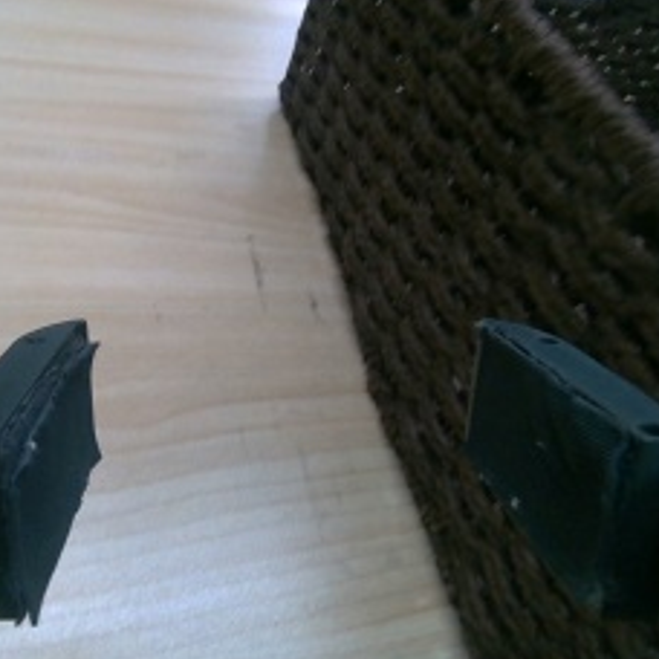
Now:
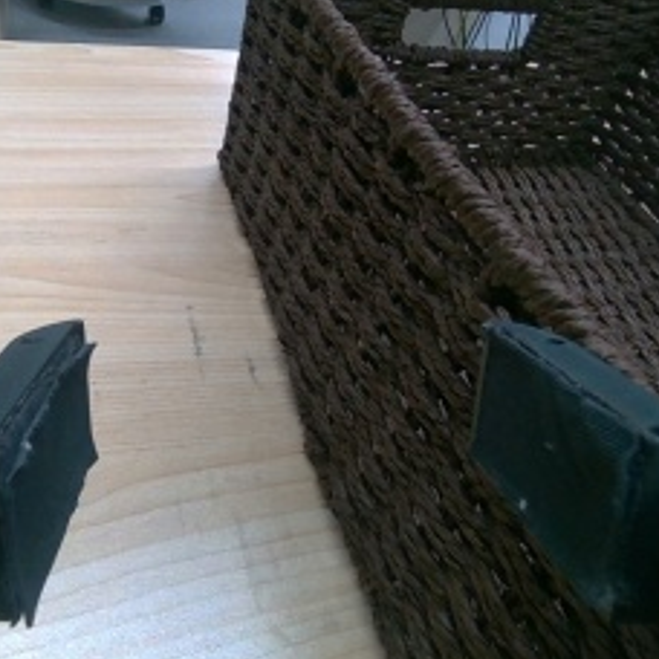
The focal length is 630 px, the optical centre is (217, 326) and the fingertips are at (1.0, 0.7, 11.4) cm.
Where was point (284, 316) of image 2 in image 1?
[353, 252]
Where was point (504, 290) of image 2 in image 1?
[651, 217]
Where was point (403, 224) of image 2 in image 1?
[518, 150]
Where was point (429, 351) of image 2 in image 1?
[540, 284]
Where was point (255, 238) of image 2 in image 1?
[321, 172]
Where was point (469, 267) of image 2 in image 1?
[604, 194]
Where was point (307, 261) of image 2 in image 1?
[388, 194]
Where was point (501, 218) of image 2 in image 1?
[653, 140]
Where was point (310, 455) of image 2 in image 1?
[374, 394]
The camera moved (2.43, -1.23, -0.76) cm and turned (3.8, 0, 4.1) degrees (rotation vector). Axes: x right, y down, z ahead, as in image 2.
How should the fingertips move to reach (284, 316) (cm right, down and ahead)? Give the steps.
Same point in image 1: (353, 252)
Lens distortion: small
Corrected for the turn = (353, 252) rotated by (-3.8, 0, -4.1) degrees = (348, 285)
Shift in x = 348 − 284 = 64 px
Pixels from centre = 348 − 217 = 131 px
Depth = (focal length × move right − pixels from centre × move ahead) ÷ shift = (630 × 2.43 − 131 × (-0.76)) ÷ 64 = (1530.9 − (-99.56)) ÷ 64 = 1630.46 ÷ 64 = 25.5 cm
Right of the camera = (x − centre x) × depth ÷ focal length = (284 − 217) × 25.5 ÷ 630 = 2.7 cm
Down from the camera = (y − centre y) × depth ÷ focal length = (316 − 326) × 25.5 ÷ 630 = -0.4 cm
Offset = (right, down, depth) − fingertips = (2.7, -0.4, 25.5) − (1.0, 0.7, 11.4) = (1.7, -1.1, 14.1) cm
Would the fingertips close on that exact spot? no
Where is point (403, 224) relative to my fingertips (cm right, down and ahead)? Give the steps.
Same point in image 1: (518, 150)
Lens distortion: small
Corrected for the turn = (518, 150) rotated by (-3.8, 0, -4.1) degrees = (501, 174)
Shift in x = 501 − 403 = 98 px
Pixels from centre = 501 − 217 = 284 px
Depth = (focal length × move right − pixels from centre × move ahead) ÷ shift = (630 × 2.43 − 284 × (-0.76)) ÷ 98 = (1530.9 − (-215.84)) ÷ 98 = 1746.74 ÷ 98 = 17.8 cm
Right of the camera = (x − centre x) × depth ÷ focal length = (403 − 217) × 17.8 ÷ 630 = 5.3 cm
Down from the camera = (y − centre y) × depth ÷ focal length = (224 − 326) × 17.8 ÷ 630 = -2.9 cm
Offset = (right, down, depth) − fingertips = (5.3, -2.9, 17.8) − (1.0, 0.7, 11.4) = (4.3, -3.6, 6.4) cm
Would the fingertips close on that exact spot? no
